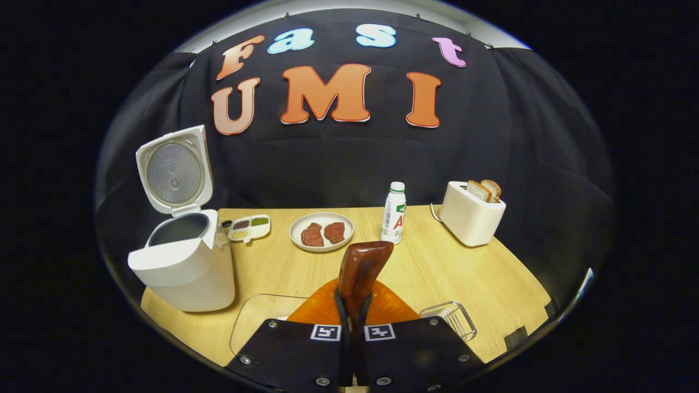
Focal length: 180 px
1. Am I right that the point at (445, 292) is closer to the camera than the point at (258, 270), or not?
Yep
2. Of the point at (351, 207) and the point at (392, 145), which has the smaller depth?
The point at (392, 145)
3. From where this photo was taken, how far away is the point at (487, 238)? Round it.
16 in
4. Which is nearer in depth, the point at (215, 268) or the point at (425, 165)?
The point at (215, 268)
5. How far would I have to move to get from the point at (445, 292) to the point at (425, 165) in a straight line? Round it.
24 in
